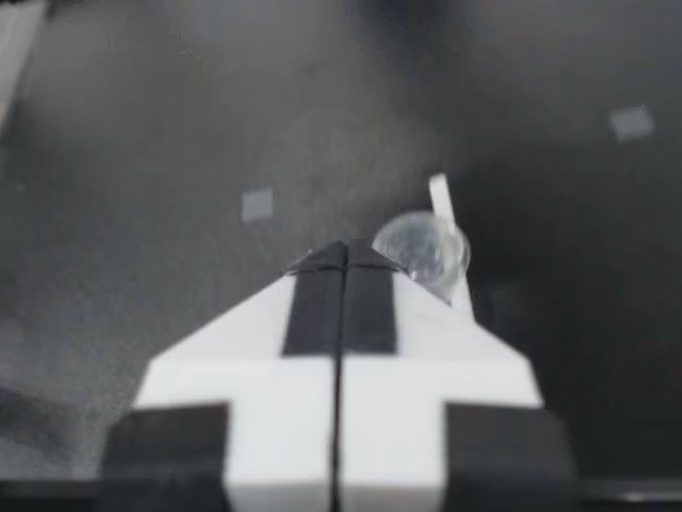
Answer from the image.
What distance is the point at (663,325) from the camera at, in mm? 290 mm or so.
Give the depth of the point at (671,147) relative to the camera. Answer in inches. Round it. Estimated at 14 in.
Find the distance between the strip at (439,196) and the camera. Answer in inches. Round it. The depth is 14 in.
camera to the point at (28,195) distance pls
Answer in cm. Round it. About 46 cm from the camera.
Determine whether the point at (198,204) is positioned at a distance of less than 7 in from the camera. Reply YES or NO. NO
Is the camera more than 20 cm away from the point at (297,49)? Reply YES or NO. YES
